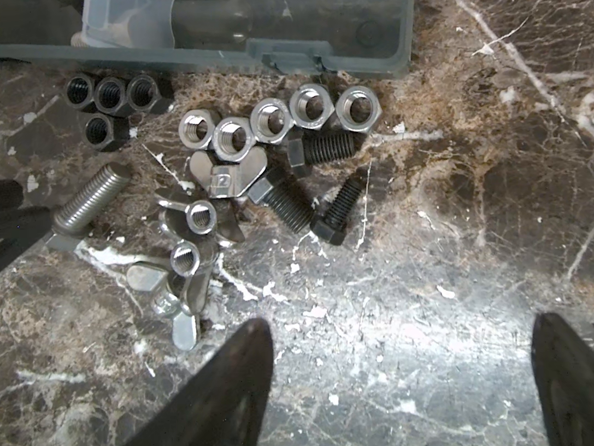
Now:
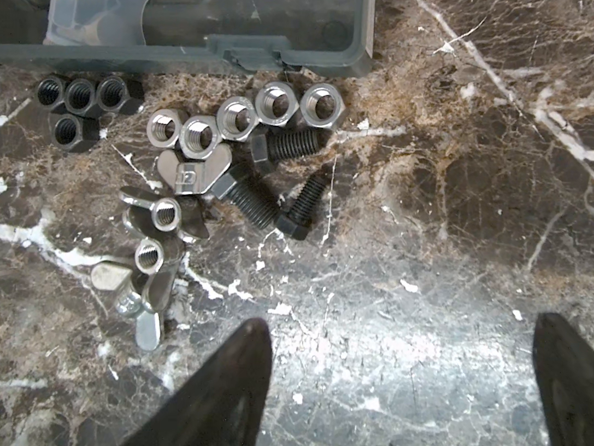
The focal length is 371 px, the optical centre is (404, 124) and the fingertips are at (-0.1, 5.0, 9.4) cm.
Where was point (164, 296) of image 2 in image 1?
[199, 297]
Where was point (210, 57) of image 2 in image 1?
[248, 61]
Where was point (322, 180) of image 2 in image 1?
[357, 184]
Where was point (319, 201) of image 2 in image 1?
[354, 205]
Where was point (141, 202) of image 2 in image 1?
[176, 205]
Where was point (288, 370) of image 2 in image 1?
[324, 371]
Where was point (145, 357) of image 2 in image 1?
[181, 355]
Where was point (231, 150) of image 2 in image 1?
[266, 153]
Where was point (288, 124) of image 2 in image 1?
[323, 127]
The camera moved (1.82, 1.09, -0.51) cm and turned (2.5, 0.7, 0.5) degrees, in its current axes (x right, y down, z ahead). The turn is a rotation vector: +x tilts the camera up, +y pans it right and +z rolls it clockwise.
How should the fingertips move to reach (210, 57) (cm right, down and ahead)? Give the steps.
Same point in image 1: (248, 61)
Lens distortion: small
With the camera's turn undone = (248, 61) rotated by (-2.5, -0.7, -0.5) degrees = (243, 79)
Disparity in x = 243 - 210 = 33 px
Pixels from centre = 243 - 404 = -161 px
Depth = (focal length * move right - pixels from centre * move ahead) / disparity = (371 * 1.82 - (-161) * (-0.51)) / 33 = (675.22 - 82.11) / 33 = 593.11 / 33 = 18.0 cm
Right of the camera ~ -9.5 cm
Down from the camera ~ -3.1 cm
Offset = (right, down, depth) - fingertips = (-9.5, -3.1, 18.0) - (-0.1, 5.0, 9.4) = (-9.4, -8.1, 8.6) cm
Would the fingertips close on that exact spot? no
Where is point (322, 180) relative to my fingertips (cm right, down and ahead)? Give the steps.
Same point in image 1: (357, 184)
Lens distortion: small
With the camera's turn undone = (357, 184) rotated by (-2.5, -0.7, -0.5) degrees = (353, 201)
Disparity in x = 353 - 322 = 31 px
Pixels from centre = 353 - 404 = -51 px
Depth = (focal length * move right - pixels from centre * move ahead) / disparity = (371 * 1.82 - (-51) * (-0.51)) / 31 = (675.22 - 26.01) / 31 = 649.21 / 31 = 20.9 cm
Right of the camera ~ -4.7 cm
Down from the camera ~ 2.9 cm
Offset = (right, down, depth) - fingertips = (-4.7, 2.9, 20.9) - (-0.1, 5.0, 9.4) = (-4.6, -2.1, 11.5) cm
Would the fingertips close on that exact spot? no
